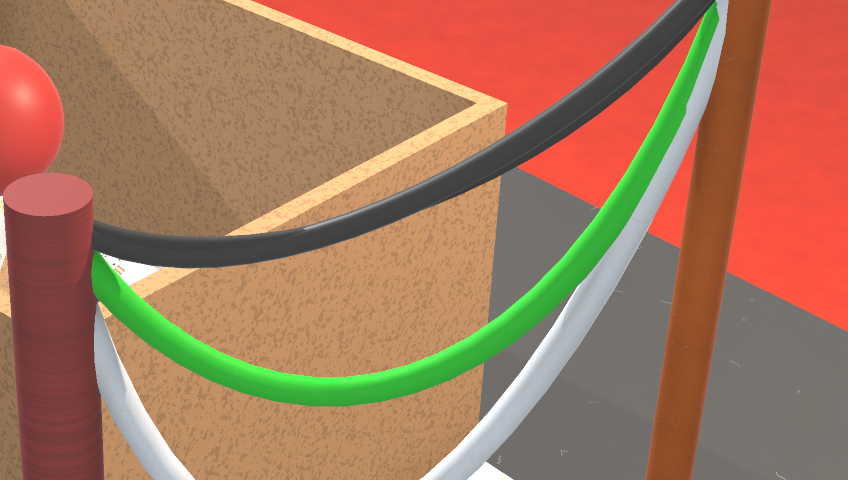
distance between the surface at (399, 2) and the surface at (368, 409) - 269.7 cm
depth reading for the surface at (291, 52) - 100.0 cm
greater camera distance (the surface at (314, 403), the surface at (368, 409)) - the surface at (368, 409)
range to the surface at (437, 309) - 95.0 cm
